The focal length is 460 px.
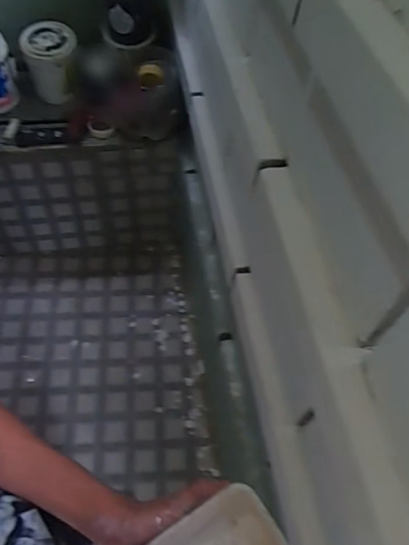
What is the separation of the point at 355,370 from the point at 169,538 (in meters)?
0.27

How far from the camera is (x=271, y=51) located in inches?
29.44

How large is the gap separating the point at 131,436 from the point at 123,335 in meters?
0.36

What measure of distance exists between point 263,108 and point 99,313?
1.13 metres

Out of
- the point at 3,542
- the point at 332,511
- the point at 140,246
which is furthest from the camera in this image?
the point at 140,246

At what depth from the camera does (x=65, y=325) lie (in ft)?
5.43

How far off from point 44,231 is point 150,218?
40.7 cm

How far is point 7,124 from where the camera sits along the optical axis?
1.44 meters

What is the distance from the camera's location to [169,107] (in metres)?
1.41

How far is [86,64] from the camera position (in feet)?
4.55

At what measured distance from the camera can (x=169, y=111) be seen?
141.0 centimetres

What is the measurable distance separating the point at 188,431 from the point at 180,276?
60.7 centimetres

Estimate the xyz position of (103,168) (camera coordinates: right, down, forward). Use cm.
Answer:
(-33.1, -34.0, 149.6)

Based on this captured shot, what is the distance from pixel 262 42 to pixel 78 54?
2.694 feet

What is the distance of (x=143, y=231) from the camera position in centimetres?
188.1

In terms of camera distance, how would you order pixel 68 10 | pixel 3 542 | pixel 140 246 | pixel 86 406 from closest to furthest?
1. pixel 3 542
2. pixel 68 10
3. pixel 86 406
4. pixel 140 246

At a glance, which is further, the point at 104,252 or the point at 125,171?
the point at 104,252

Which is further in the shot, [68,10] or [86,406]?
[86,406]

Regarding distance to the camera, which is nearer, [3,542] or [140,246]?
[3,542]

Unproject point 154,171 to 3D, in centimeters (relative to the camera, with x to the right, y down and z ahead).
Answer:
(-17.5, -35.2, 160.4)

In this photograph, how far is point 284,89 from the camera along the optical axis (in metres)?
0.75

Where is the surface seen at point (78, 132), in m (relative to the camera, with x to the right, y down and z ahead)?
(-0.400, -0.443, 1.446)

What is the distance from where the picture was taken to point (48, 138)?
4.686 ft
